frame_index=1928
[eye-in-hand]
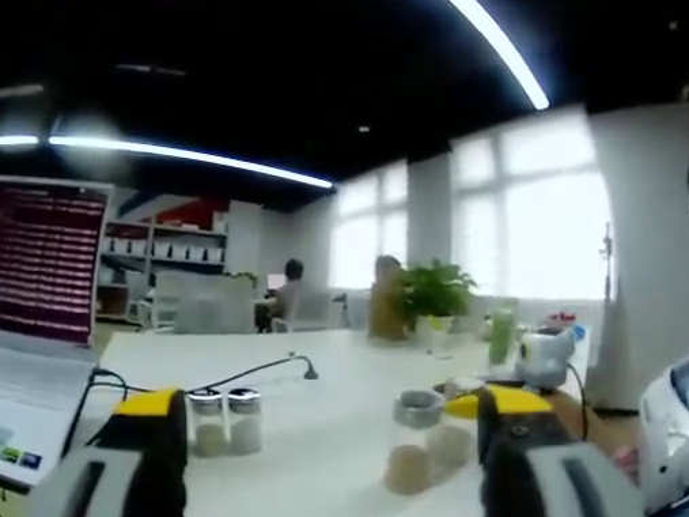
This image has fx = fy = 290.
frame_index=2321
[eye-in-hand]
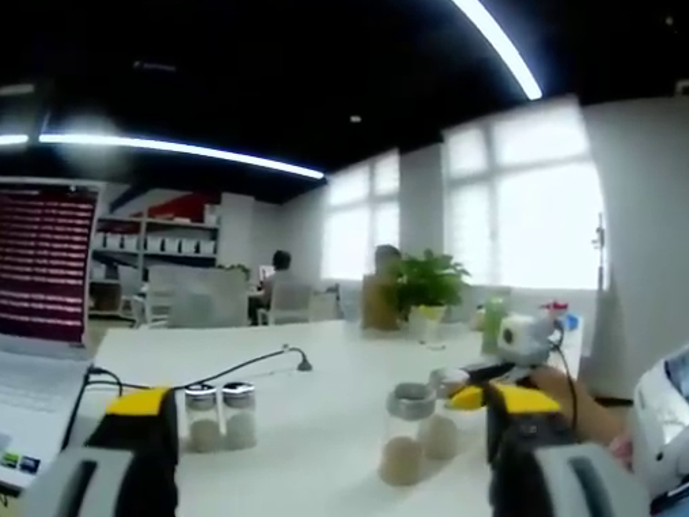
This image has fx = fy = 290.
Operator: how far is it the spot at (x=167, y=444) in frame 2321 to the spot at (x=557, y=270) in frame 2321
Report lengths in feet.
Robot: 8.7 ft
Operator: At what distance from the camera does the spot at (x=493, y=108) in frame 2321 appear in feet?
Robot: 7.9 ft
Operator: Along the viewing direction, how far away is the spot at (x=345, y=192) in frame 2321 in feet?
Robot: 14.1 ft
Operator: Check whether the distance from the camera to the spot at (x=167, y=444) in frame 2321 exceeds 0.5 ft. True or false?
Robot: False
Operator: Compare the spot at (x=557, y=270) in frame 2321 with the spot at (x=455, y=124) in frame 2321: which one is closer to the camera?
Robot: The spot at (x=557, y=270) in frame 2321
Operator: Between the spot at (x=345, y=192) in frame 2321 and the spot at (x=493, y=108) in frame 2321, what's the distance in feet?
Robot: 8.3 ft
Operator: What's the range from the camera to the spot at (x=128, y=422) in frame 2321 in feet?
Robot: 0.2 ft
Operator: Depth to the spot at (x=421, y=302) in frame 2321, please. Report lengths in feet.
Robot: 3.8 ft
